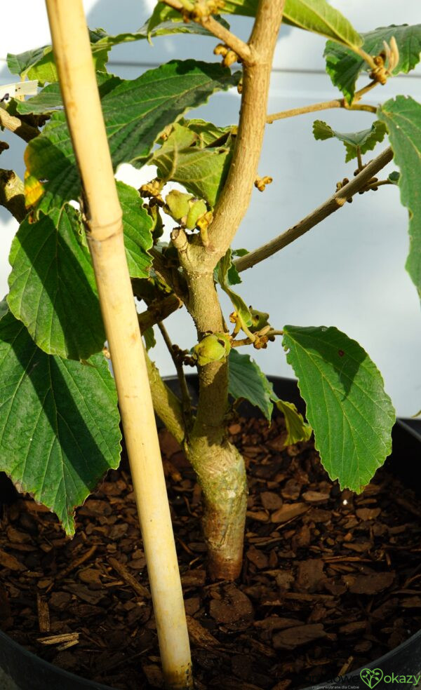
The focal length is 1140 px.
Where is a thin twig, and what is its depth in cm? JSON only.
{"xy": [316, 214], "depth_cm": 62.0}
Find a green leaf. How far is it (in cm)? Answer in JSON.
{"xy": [123, 123], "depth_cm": 50.2}
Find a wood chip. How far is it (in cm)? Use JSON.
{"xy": [298, 636], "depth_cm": 65.1}
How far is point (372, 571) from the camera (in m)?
0.71
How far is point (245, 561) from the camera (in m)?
0.72
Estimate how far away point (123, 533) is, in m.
0.74
